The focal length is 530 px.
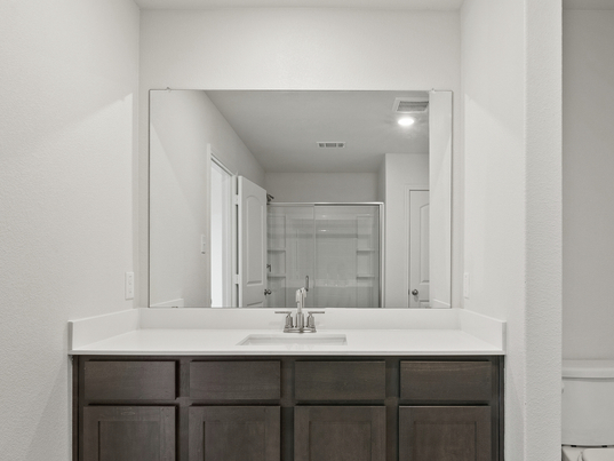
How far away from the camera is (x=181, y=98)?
8.75 ft

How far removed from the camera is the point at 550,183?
172cm

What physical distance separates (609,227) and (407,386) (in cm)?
139

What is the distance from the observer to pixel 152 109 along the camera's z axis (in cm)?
266

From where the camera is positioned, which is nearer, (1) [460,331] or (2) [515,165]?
(2) [515,165]

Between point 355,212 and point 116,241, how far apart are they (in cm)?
110

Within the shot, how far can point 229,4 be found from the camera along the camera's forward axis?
262 centimetres

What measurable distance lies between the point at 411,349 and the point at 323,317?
0.70 metres

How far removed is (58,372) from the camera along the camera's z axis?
188cm

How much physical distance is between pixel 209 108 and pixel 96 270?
97 centimetres

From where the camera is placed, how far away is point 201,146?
8.73 ft

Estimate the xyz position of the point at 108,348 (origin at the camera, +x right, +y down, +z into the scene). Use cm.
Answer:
(-73, 44, 198)

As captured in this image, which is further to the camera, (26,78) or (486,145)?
(486,145)

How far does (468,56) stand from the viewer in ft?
8.16

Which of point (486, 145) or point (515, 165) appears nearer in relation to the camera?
point (515, 165)

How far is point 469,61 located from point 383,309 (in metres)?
1.21

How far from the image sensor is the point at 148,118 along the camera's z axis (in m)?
2.66

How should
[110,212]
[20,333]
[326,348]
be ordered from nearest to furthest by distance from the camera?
1. [20,333]
2. [326,348]
3. [110,212]

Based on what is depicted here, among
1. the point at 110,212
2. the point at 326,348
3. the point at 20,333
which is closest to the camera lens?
the point at 20,333

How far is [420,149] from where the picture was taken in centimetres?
260

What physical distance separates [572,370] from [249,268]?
1.54 meters

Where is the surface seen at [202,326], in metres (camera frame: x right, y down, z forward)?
(-0.50, 0.47, 2.57)

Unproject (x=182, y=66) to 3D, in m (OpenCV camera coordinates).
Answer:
(-0.59, -0.77, 2.67)
